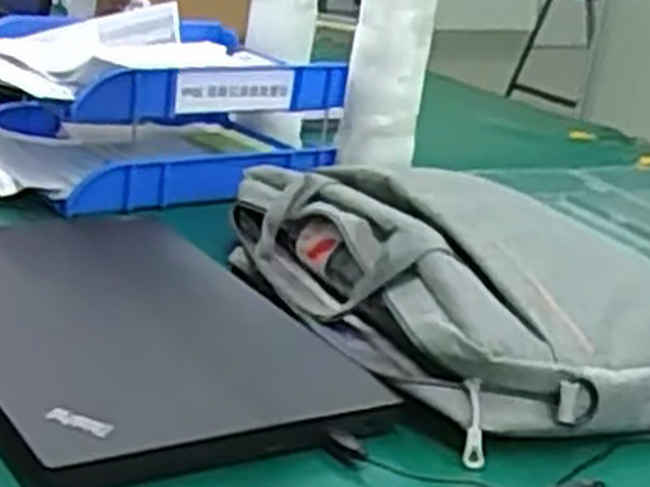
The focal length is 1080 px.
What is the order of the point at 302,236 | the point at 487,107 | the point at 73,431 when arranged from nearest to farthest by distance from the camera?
1. the point at 73,431
2. the point at 302,236
3. the point at 487,107

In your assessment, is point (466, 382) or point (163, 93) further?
point (163, 93)

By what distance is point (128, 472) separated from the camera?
60.5cm

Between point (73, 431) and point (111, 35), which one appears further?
point (111, 35)

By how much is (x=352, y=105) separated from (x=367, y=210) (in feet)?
1.16

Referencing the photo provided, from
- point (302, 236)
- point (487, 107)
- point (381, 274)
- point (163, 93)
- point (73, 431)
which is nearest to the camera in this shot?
point (73, 431)

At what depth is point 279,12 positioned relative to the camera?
1.32m

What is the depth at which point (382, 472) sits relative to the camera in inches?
26.60

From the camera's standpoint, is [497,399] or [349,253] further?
[349,253]

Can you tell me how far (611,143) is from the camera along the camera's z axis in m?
1.66

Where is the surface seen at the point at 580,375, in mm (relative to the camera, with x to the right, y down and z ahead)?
(171, 89, 743)

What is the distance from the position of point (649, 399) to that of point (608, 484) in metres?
0.10

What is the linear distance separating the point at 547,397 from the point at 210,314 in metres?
0.25

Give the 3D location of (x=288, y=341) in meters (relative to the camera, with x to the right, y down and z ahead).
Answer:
(-0.027, 0.072, 0.786)

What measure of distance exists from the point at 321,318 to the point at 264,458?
0.650 feet

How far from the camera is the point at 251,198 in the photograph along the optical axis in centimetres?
99.1

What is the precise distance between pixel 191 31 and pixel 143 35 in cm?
6.1

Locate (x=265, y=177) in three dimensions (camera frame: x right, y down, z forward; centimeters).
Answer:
(-5.5, -6.1, 98.9)

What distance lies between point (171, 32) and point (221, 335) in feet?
1.82

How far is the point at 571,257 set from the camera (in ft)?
2.90

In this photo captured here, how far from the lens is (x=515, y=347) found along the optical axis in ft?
2.38

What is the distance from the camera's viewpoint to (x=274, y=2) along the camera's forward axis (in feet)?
4.26

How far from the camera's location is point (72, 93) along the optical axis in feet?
3.27
